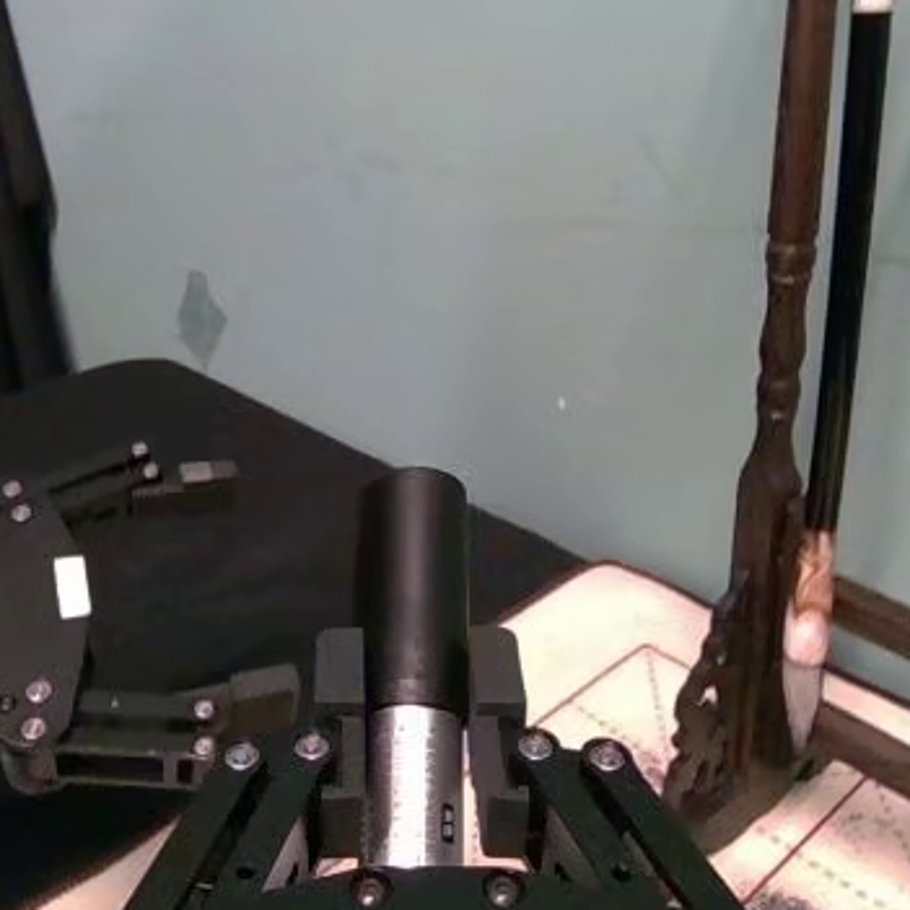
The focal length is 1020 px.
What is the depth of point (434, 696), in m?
0.153
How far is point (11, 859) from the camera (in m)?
0.352
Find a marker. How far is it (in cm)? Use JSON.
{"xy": [416, 587], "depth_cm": 16.2}
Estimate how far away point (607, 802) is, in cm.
13.6
